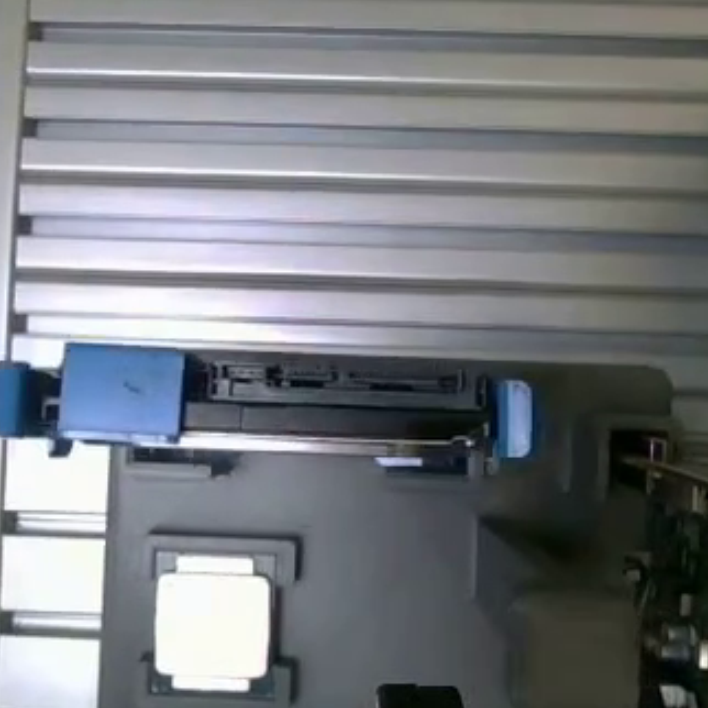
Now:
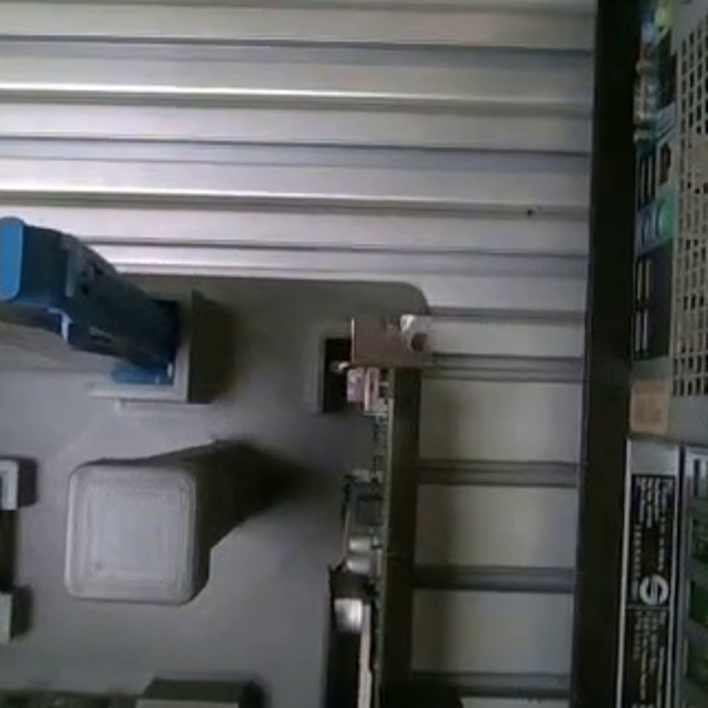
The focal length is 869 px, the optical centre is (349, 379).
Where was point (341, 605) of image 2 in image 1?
[663, 692]
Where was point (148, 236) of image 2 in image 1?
[402, 319]
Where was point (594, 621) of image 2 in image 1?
out of view
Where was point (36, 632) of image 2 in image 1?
[302, 701]
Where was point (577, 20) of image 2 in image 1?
out of view
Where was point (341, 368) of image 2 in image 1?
[635, 461]
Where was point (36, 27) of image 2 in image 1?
[288, 116]
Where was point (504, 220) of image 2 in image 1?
out of view
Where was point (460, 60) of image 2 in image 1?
[699, 151]
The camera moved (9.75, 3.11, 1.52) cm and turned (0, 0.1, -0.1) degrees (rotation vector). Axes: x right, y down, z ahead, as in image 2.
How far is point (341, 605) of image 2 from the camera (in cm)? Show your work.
Match in image 1: (663, 692)
Lens distortion: small
Corrected for the turn = (663, 692) rotated by (0, -0.1, 0.1) degrees = (661, 692)
Disparity in x = 661 - 341 = 320 px
Pixels from centre = 661 - 349 = 312 px
Depth = (focal length · move right - pixels from centre · move ahead) / disparity = (869 · 9.75 - 312 · 1.52) / 320 = (8472.75 - 474.24) / 320 = 7998.51 / 320 = 25.0 cm
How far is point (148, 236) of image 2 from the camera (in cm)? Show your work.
Match in image 1: (402, 319)
Lens distortion: small
Corrected for the turn = (402, 319) rotated by (0, -0.1, 0.1) degrees = (401, 319)
Disparity in x = 401 - 148 = 253 px
Pixels from centre = 401 - 349 = 52 px
Depth = (focal length · move right - pixels from centre · move ahead) / disparity = (869 · 9.75 - 52 · 1.52) / 253 = (8472.75 - 79.04) / 253 = 8393.71 / 253 = 33.2 cm
